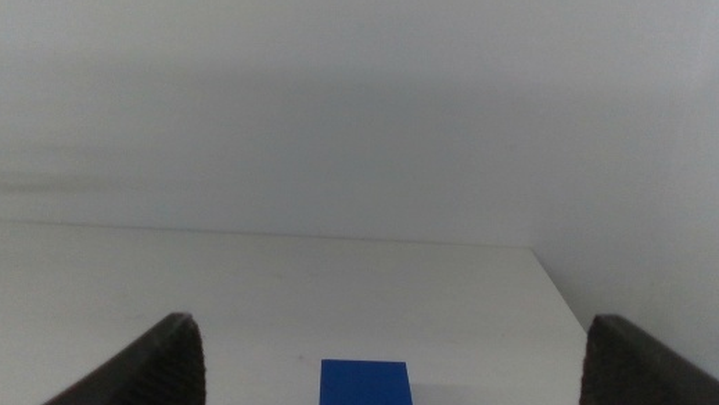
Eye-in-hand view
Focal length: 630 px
Would the blue cube located at (365, 398) be farther from the viewpoint than pixel (22, 101)?
Answer: no
Is the distance from the camera to pixel (108, 379) greater than the distance to pixel (352, 286)?
Answer: no
At what distance from the camera does pixel (381, 126) appear? [centimetres]
Answer: 63.9
